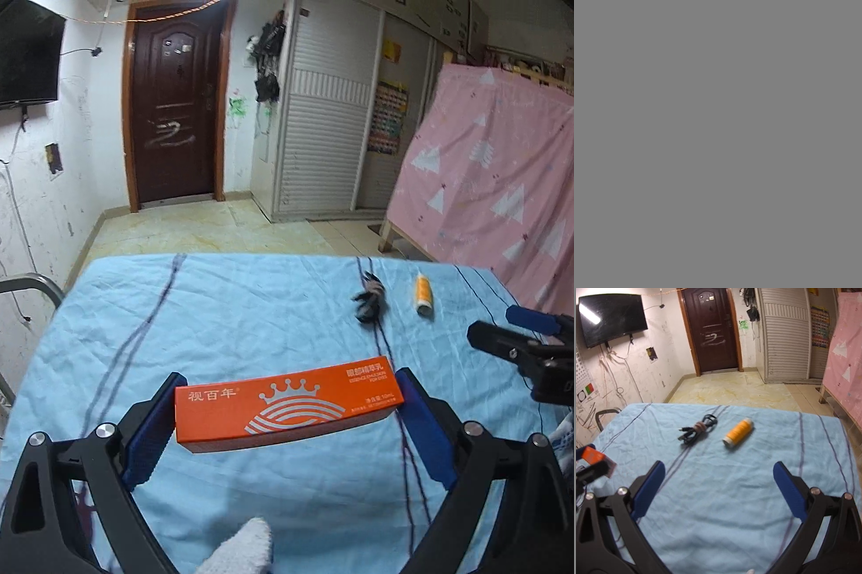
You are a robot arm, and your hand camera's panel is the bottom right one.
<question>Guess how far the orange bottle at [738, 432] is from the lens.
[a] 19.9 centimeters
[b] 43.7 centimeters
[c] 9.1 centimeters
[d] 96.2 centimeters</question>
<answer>[a] 19.9 centimeters</answer>
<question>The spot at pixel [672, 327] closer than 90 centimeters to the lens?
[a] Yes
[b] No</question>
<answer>[b] No</answer>
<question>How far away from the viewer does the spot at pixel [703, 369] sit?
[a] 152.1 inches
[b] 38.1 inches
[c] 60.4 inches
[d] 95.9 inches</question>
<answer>[d] 95.9 inches</answer>
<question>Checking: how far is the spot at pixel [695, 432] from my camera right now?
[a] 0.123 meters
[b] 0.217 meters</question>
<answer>[b] 0.217 meters</answer>
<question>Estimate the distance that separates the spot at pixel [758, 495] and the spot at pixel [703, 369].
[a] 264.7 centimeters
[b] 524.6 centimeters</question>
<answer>[a] 264.7 centimeters</answer>
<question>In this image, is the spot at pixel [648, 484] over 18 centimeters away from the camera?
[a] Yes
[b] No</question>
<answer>[b] No</answer>
